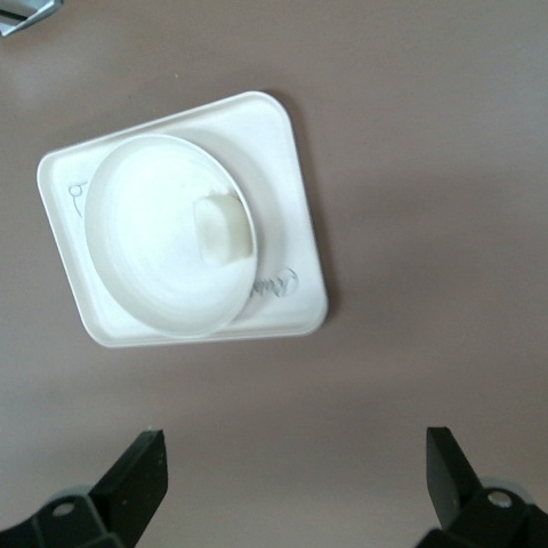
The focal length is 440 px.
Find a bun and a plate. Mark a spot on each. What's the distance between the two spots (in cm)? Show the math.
Bun: pixel (222, 228), depth ≈ 41.7 cm
Plate: pixel (146, 246), depth ≈ 46.3 cm
Offset across the image ≈ 9.1 cm
Depth offset = 46.3 - 41.7 = 4.6 cm
Total distance = sqrt(offset across the image^2 + depth offset^2) = sqrt(9.1^2 + 4.6^2) = 10.2 cm
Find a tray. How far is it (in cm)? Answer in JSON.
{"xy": [291, 193], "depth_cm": 39.5}
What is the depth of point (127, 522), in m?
0.119
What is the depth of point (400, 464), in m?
0.437
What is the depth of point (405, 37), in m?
0.334
